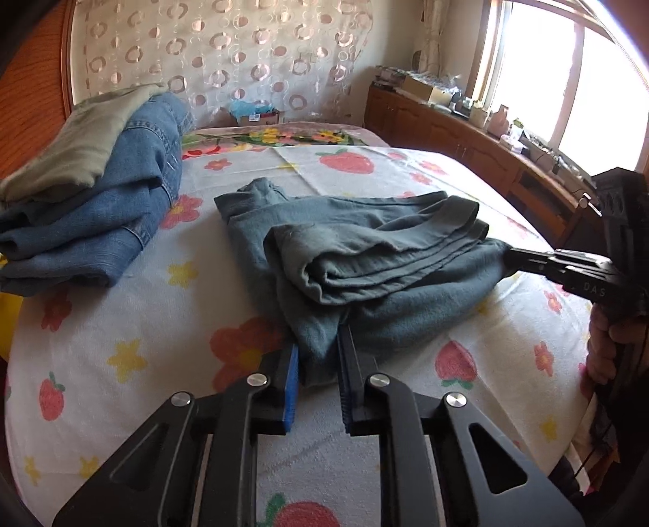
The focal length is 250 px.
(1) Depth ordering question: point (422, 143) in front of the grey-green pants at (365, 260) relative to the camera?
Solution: no
